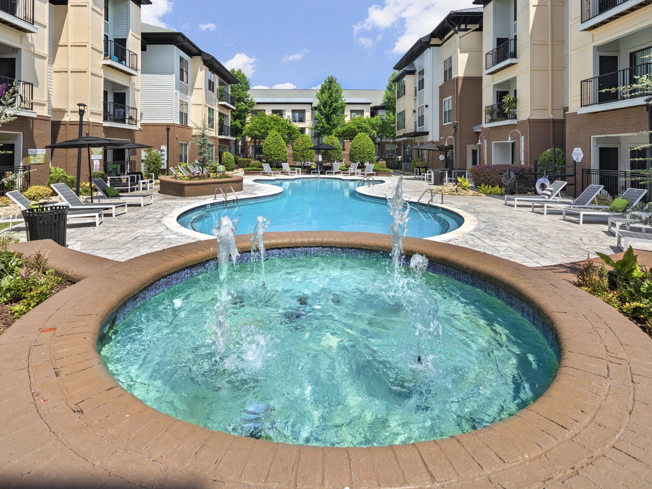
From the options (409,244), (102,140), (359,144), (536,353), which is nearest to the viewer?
(536,353)

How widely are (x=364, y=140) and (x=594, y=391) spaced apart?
43473 millimetres

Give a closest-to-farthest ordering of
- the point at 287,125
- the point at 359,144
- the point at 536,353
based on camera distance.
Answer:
the point at 536,353 < the point at 359,144 < the point at 287,125

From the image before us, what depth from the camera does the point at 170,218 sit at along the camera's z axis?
44.8 ft

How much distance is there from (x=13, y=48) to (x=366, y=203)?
1757cm

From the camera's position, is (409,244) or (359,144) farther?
(359,144)

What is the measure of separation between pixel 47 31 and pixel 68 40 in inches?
115

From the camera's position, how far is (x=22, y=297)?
5.44 metres

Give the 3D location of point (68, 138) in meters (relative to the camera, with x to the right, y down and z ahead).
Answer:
(-13.75, -5.63, 23.11)

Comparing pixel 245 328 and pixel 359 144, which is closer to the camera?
pixel 245 328

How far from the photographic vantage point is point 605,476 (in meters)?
2.45

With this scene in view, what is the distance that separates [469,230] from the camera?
11.6 metres

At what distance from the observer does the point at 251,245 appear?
8.72m

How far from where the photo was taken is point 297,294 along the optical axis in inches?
283

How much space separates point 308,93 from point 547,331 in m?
78.8

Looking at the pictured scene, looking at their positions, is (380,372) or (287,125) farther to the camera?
(287,125)

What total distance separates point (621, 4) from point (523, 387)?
18.2 m

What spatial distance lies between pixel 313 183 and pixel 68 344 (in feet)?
91.4

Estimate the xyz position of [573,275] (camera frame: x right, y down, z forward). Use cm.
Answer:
(376, 47, 678)

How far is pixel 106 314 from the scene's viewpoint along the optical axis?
5.01 meters

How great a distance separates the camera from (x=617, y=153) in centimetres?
2107

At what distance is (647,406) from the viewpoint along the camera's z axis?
309 cm

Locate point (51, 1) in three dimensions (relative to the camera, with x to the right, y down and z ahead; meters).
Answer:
(-14.82, -13.09, 23.37)
